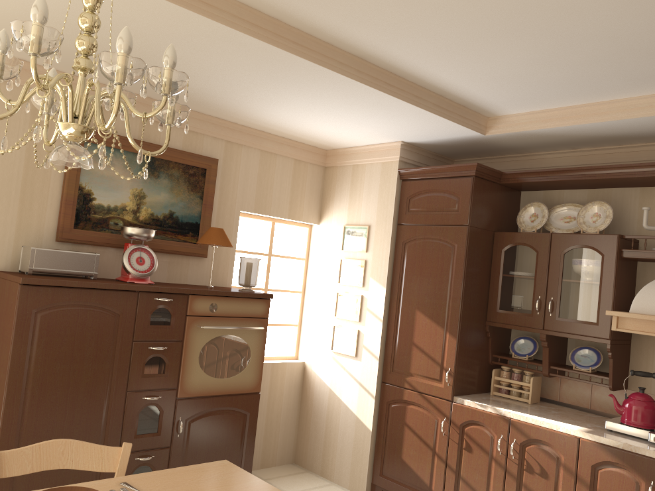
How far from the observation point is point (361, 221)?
4.39m

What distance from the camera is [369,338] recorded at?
4207mm

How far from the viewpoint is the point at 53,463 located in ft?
6.69

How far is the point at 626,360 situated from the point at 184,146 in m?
3.06

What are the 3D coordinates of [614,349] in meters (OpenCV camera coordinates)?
(1.64, 0.59, 3.35)

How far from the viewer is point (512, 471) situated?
11.0ft

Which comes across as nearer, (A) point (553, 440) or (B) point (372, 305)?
(A) point (553, 440)

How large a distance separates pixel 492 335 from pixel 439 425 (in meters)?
0.70

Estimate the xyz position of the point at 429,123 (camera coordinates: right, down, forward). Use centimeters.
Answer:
(62, -75, 360)

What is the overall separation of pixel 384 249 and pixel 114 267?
1.81 meters

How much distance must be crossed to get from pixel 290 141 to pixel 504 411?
7.97ft

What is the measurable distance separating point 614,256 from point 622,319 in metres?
0.38

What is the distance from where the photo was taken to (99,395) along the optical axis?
3.11 metres

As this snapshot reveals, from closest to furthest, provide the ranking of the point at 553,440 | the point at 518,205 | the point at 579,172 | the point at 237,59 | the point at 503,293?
the point at 237,59
the point at 553,440
the point at 579,172
the point at 503,293
the point at 518,205

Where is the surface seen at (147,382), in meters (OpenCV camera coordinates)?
(-1.00, 0.76, 3.29)

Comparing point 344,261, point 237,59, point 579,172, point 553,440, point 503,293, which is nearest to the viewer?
point 237,59

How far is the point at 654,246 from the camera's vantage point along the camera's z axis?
3.47m

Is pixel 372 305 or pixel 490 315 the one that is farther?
pixel 372 305

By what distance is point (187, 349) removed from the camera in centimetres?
344

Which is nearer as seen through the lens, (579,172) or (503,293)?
(579,172)

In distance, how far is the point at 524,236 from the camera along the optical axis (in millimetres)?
3760

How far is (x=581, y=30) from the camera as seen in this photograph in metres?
2.36

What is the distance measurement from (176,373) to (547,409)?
2.24 m
